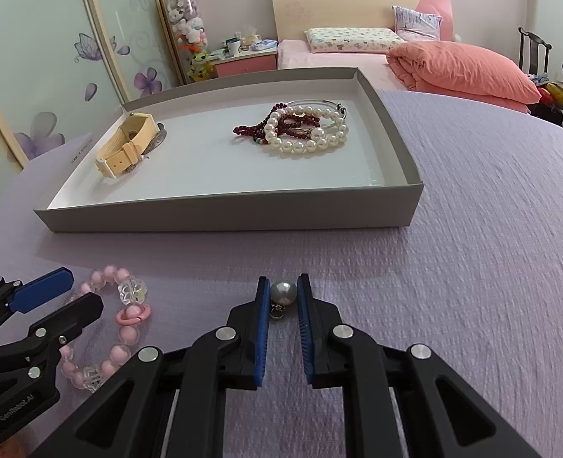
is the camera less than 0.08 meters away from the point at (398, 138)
no
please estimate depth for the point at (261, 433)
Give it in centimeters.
8.6 centimeters
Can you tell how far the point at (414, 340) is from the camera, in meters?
0.103 meters
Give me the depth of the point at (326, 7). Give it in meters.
1.309 meters
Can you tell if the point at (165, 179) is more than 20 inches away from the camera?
no
